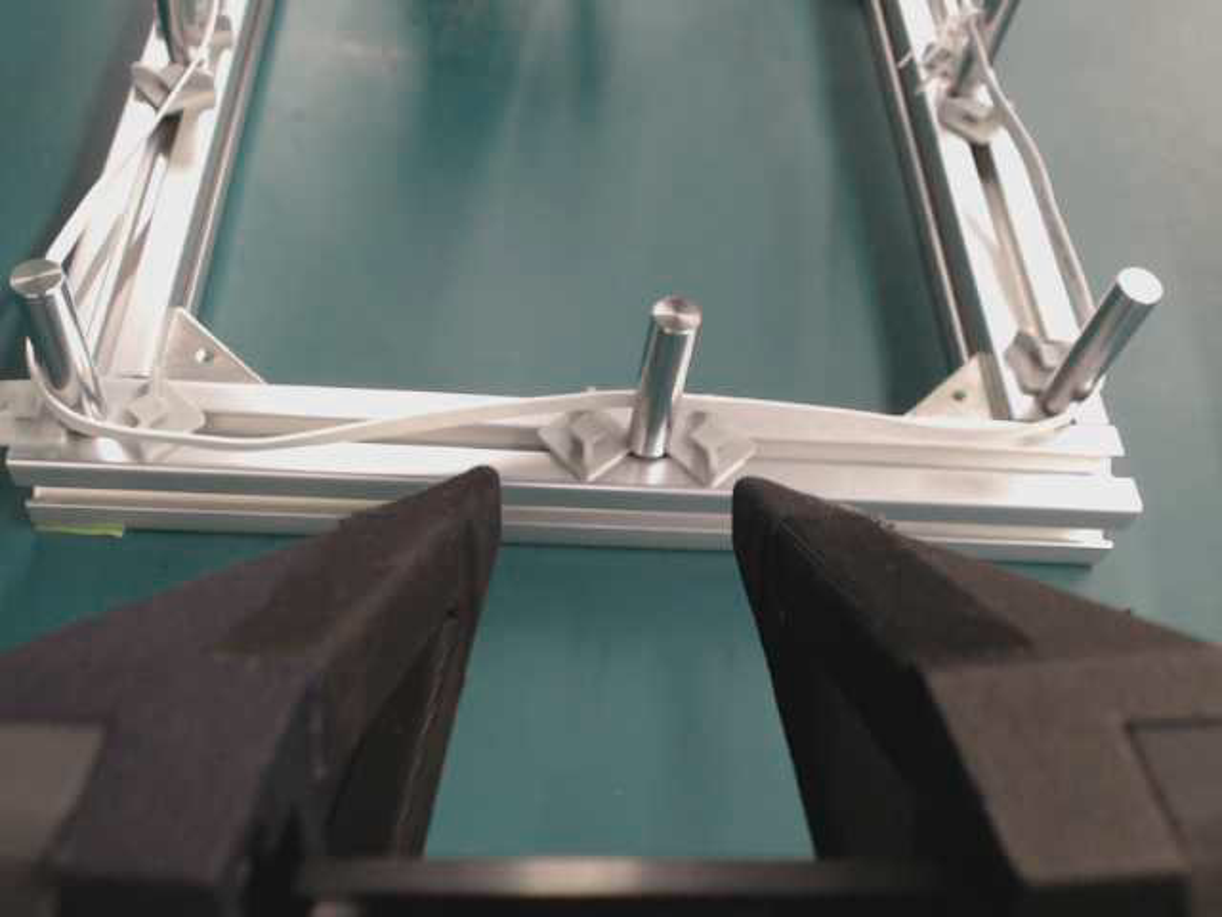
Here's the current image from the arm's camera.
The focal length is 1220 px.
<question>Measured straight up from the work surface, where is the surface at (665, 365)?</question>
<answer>around 2.7 inches</answer>
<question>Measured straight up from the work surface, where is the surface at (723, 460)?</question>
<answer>around 1.2 inches</answer>
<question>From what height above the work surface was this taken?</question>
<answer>around 11.7 inches</answer>
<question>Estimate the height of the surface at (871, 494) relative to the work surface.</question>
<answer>around 1.0 inches</answer>
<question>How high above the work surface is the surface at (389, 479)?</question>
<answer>around 1.0 inches</answer>
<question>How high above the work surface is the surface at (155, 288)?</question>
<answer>around 1.0 inches</answer>
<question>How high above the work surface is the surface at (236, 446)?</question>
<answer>around 1.1 inches</answer>
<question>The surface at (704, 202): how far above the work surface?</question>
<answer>around 0.0 inches</answer>
